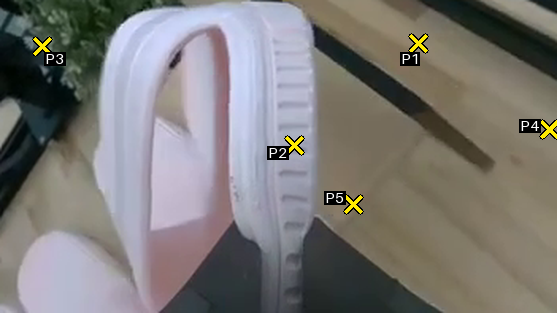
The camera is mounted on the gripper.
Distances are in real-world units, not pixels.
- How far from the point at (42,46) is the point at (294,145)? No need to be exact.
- Approximately 451 mm
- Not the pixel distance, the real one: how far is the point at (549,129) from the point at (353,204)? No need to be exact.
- Approximately 164 mm
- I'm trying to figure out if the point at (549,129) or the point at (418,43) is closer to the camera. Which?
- The point at (549,129)
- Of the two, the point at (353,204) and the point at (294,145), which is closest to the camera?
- The point at (294,145)
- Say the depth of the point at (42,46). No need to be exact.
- Approximately 474 mm
